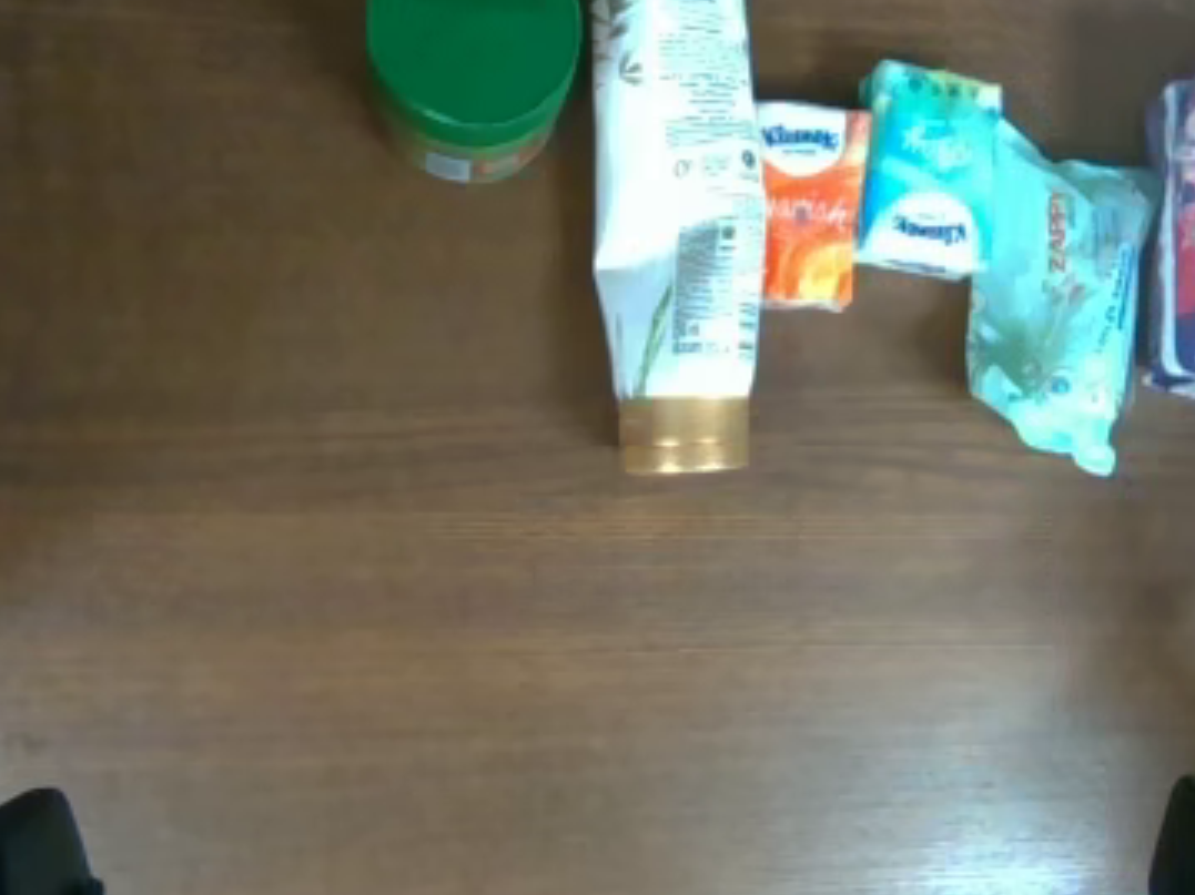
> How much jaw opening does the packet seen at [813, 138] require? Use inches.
1.4in
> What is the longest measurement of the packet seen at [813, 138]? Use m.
0.076m
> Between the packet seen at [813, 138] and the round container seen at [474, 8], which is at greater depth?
the packet
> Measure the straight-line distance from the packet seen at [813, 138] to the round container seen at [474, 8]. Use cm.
14.1cm
